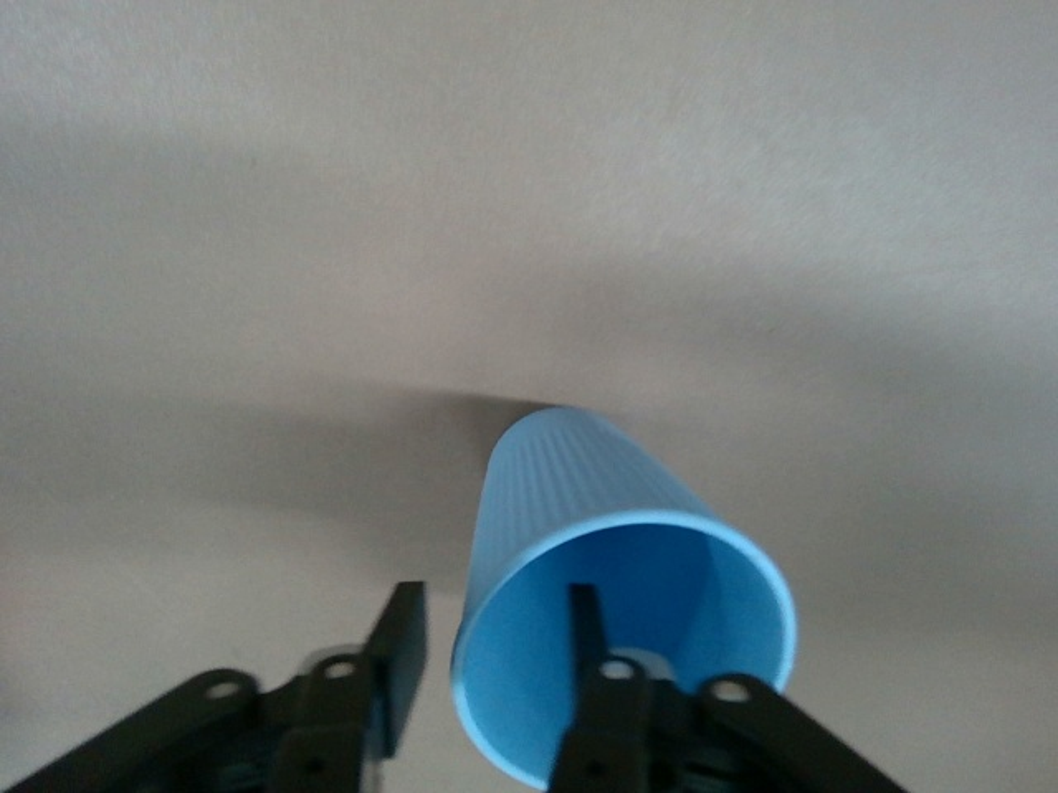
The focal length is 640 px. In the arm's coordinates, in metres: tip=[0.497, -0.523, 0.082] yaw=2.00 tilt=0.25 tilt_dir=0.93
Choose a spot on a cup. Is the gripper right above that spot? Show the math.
Cup: at (577, 514)
Going straight down, the gripper lands at: (493, 645)
Error right in the image ≈ 0.017 m
Error up in the image ≈ 0.049 m
Image right, in the arm's axes = (cos(yaw), sin(yaw)) = (cos(2.00), sin(2.00)) = (-0.416, 0.909)
Image up, in the arm's axes = (-sin(yaw), cos(yaw)) = (-0.909, -0.416)
Move = error right × image right + error up × image up = 0.017 × (-0.416, 0.909) + 0.049 × (-0.909, -0.416) = (-0.052, -0.005) m
New position = tip + move = (0.497, -0.523) + (-0.052, -0.005) = (0.445, -0.528) m
Length of the move = √((-0.052)² + (-0.005)²) = 0.052 m
Lined up (within 0.02 m)? 0.052 ≥ 0.02, so no
